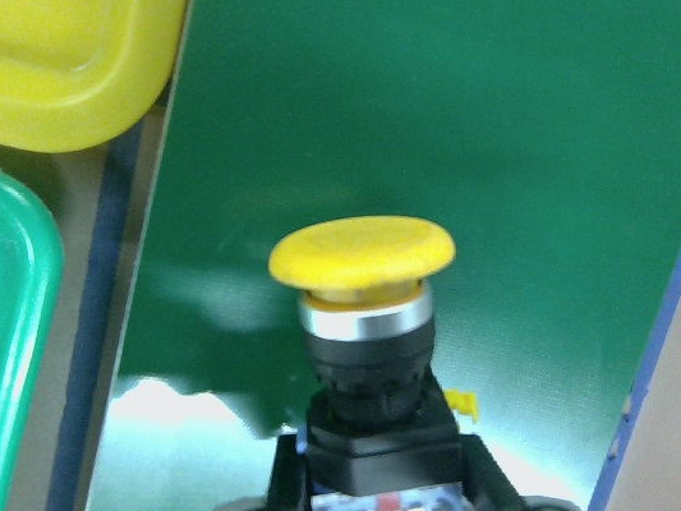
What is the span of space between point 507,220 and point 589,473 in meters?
0.086

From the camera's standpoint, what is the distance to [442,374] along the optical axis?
6.66 inches

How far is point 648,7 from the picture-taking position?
0.159 meters

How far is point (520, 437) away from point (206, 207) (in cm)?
11.4

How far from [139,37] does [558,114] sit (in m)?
0.120

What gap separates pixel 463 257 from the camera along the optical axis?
6.42 inches

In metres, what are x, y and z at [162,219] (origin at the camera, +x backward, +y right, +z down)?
(-0.144, -0.043, -0.009)

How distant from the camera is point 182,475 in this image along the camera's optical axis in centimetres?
15.9

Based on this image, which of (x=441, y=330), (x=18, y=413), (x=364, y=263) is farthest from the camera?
(x=18, y=413)

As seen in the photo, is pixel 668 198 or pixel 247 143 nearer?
pixel 247 143

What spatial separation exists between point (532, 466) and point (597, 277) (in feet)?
0.199

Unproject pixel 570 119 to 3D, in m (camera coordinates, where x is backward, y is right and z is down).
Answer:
(-0.161, 0.062, -0.037)

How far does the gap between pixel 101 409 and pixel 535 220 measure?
168 mm

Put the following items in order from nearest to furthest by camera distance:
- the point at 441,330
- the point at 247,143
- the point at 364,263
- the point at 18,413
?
the point at 364,263, the point at 247,143, the point at 441,330, the point at 18,413

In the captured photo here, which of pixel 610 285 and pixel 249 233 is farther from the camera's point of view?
pixel 610 285

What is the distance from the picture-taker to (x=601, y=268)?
17.2 centimetres

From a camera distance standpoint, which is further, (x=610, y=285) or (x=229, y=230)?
(x=610, y=285)

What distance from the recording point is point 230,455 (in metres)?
0.161

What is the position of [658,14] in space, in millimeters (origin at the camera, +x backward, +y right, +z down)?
(-160, 85, -65)

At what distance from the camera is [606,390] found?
0.180 m

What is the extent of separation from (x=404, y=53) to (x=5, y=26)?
0.129 m

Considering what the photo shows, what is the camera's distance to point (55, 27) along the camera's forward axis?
0.189 metres

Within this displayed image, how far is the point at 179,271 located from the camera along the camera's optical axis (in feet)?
0.483
